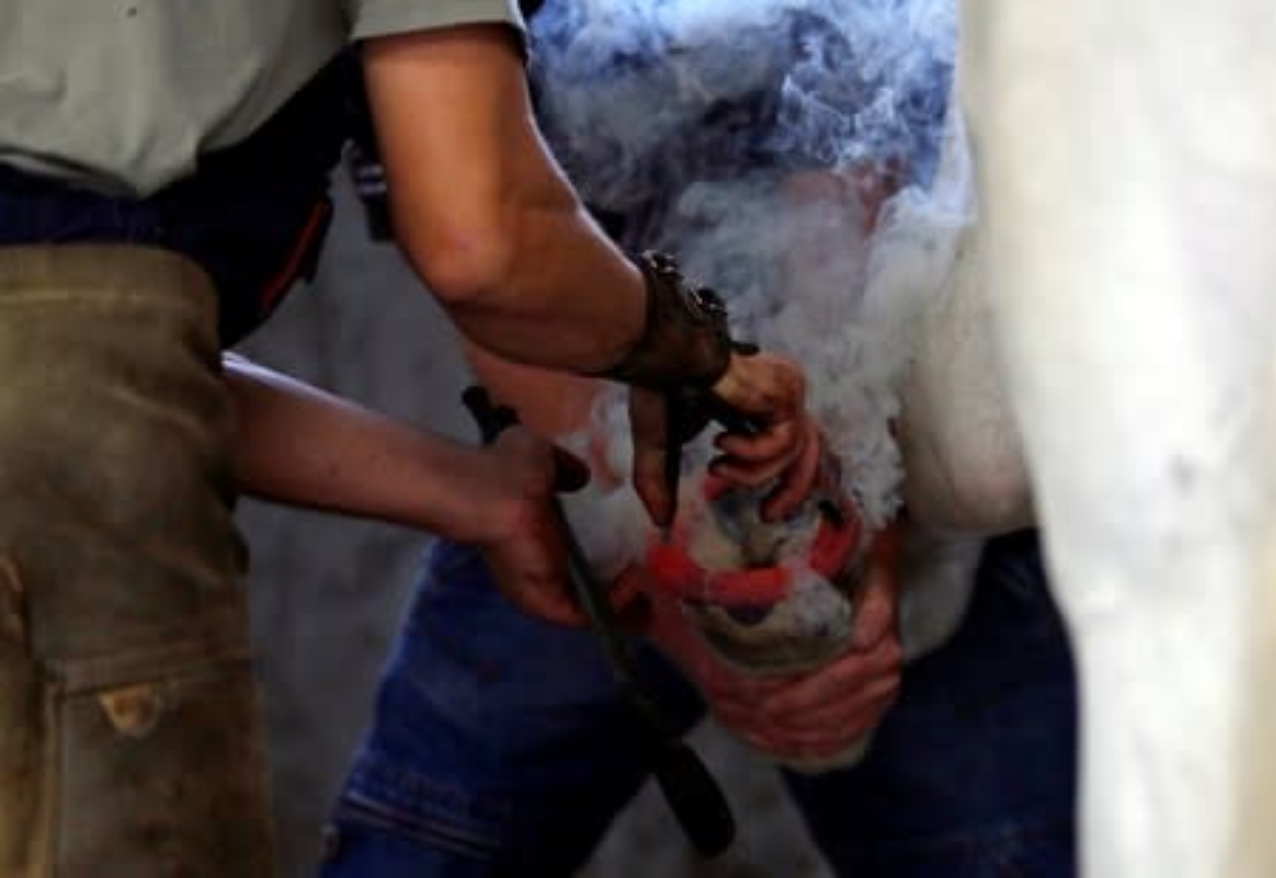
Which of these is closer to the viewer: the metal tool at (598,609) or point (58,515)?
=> point (58,515)
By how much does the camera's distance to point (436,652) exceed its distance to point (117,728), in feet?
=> 2.2 ft
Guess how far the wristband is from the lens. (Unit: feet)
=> 6.7 ft
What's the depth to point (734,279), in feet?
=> 7.2 ft
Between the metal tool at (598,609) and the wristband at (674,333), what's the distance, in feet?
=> 0.8 ft
